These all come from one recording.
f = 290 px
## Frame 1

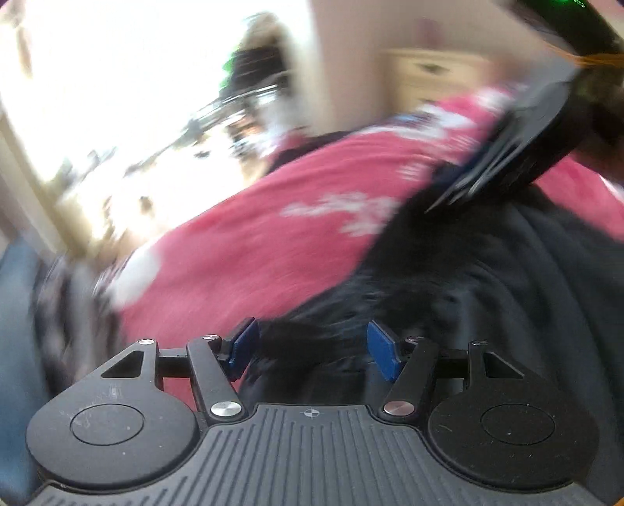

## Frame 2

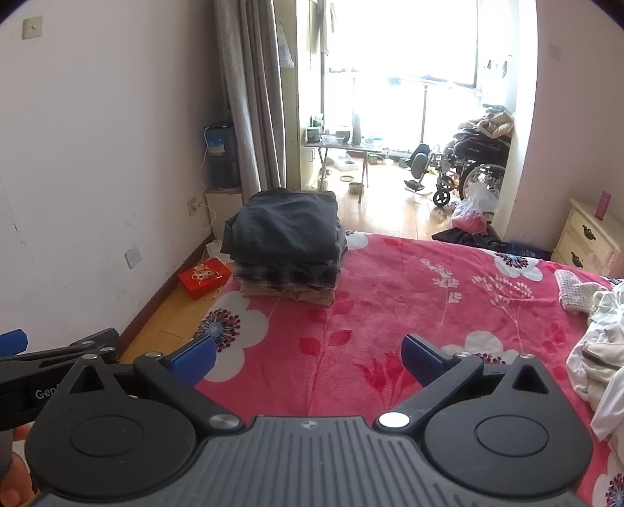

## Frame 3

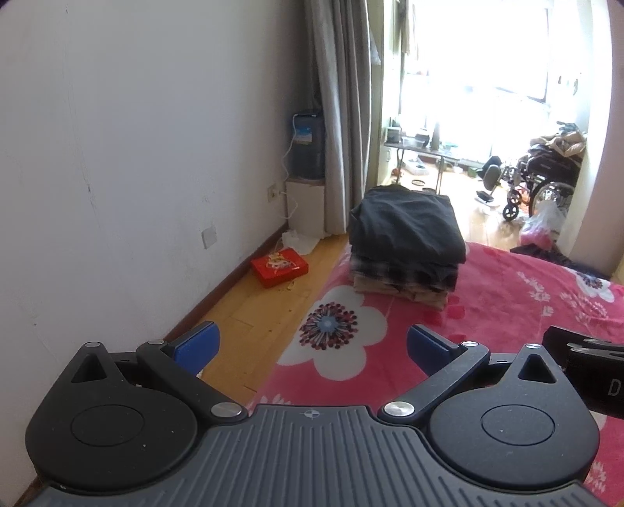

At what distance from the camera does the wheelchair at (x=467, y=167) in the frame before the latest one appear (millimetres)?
Its depth is about 1937 millimeters.
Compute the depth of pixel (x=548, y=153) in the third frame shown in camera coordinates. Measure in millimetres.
Somewhere near 1552 millimeters.
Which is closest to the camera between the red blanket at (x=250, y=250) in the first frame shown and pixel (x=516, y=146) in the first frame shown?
That's pixel (x=516, y=146) in the first frame shown.
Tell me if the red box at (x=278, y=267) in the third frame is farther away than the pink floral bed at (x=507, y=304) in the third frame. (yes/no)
yes
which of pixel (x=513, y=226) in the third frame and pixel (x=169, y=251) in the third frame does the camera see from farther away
Pixel (x=513, y=226) in the third frame is the farther one.
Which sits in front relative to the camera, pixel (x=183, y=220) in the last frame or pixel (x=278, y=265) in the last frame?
That's pixel (x=183, y=220) in the last frame.
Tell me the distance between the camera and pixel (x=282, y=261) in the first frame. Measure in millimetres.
235 millimeters.
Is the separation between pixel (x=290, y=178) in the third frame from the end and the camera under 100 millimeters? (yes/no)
no
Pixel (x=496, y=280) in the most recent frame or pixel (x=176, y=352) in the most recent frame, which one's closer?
Pretty sure it's pixel (x=176, y=352) in the most recent frame.
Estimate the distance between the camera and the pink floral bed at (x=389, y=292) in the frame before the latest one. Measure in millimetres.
699 millimeters.
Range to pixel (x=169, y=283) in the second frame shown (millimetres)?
Maybe 1413 millimeters.
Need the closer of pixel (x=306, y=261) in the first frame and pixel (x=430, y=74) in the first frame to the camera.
Pixel (x=306, y=261) in the first frame is the nearer one.
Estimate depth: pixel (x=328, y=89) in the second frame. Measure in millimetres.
2432 millimeters, roughly.
